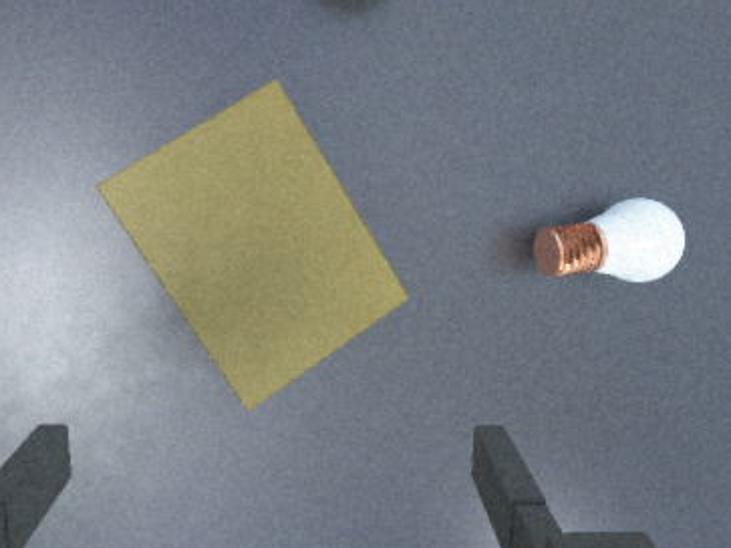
Estimate the camera's range to the bulb at pixel column 615, row 242. I need it in inches. Digits only.
Answer:
13.3
Estimate the camera's range to the surface at column 141, row 430. I need it in inches. Digits only.
Answer:
12.2
Estimate the camera's range to the box at pixel column 254, row 242. I need it in inches. Digits only.
Answer:
11.8
Estimate the camera's range to the surface at column 433, row 19. I need it in inches. Digits only.
Answer:
13.4
